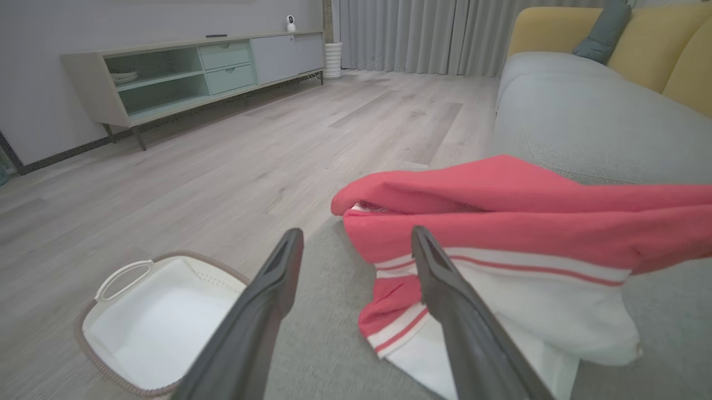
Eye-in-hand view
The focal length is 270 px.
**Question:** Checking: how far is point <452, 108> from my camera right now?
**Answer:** 203.7 centimeters.

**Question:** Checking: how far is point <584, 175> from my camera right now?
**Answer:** 47.6 centimeters.

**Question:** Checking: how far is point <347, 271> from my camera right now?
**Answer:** 26.0 centimeters.

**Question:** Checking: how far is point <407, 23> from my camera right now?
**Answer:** 318.1 centimeters.

